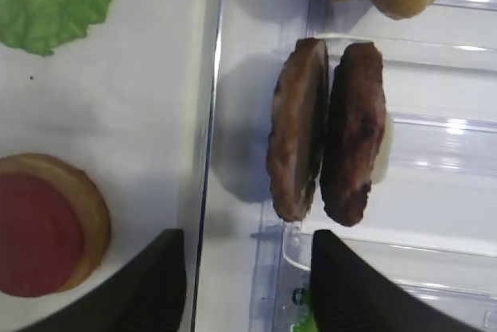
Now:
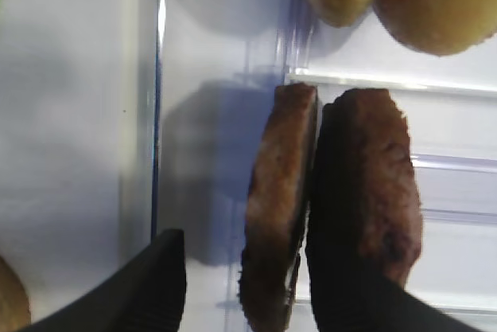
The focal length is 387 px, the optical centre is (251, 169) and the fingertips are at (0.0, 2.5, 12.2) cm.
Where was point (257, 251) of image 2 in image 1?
[279, 130]
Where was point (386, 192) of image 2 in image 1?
[362, 92]
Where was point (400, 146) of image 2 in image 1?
[374, 67]
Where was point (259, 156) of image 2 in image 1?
[282, 72]
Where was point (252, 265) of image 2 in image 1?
[276, 140]
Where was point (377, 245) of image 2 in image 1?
[356, 128]
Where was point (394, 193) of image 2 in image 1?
[367, 92]
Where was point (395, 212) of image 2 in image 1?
[367, 104]
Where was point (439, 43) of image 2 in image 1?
[401, 5]
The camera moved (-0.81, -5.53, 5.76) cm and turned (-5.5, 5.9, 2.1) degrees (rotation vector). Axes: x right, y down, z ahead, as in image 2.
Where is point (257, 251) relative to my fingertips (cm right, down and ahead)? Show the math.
Same point in image 1: (279, 130)
Lens distortion: small
Without the rotation = (279, 130) rotated by (5.5, -5.9, -2.1) degrees = (237, 92)
Parallax in y = 92 - 251 = -159 px
Pixels from centre = 92 - 169 = -77 px
Depth = (focal length * move down - pixels from centre * move ahead) / parallax = (387 * (-5.53) - (-77) * 5.76) / (-159) = (-2140.11 - (-443.52)) / (-159) = -1696.59 / (-159) = 10.7 cm
Right of the camera = (x - centre x) * depth / focal length = (257 - 251) * 10.7 / 387 = 0.2 cm
Down from the camera = (y - centre y) * depth / focal length = (251 - 169) * 10.7 / 387 = 2.3 cm
Offset = (right, down, depth) - fingertips = (0.2, 2.3, 10.7) - (0.0, 2.5, 12.2) = (0.2, -0.2, -1.5) cm
Between the fingers? yes
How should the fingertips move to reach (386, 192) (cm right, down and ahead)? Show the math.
Same point in image 1: (362, 92)
Lens distortion: small
Without the rotation = (362, 92) rotated by (5.5, -5.9, -2.1) degrees = (319, 51)
Parallax in y = 51 - 192 = -141 px
Pixels from centre = 51 - 169 = -118 px
Depth = (focal length * move down - pixels from centre * move ahead) / parallax = (387 * (-5.53) - (-118) * 5.76) / (-141) = (-2140.11 - (-679.68)) / (-141) = -1460.43 / (-141) = 10.4 cm
Right of the camera = (x - centre x) * depth / focal length = (386 - 251) * 10.4 / 387 = 3.6 cm
Down from the camera = (y - centre y) * depth / focal length = (192 - 169) * 10.4 / 387 = 0.6 cm
Offset = (right, down, depth) - fingertips = (3.6, 0.6, 10.4) - (0.0, 2.5, 12.2) = (3.6, -1.9, -1.8) cm
Between the fingers? no
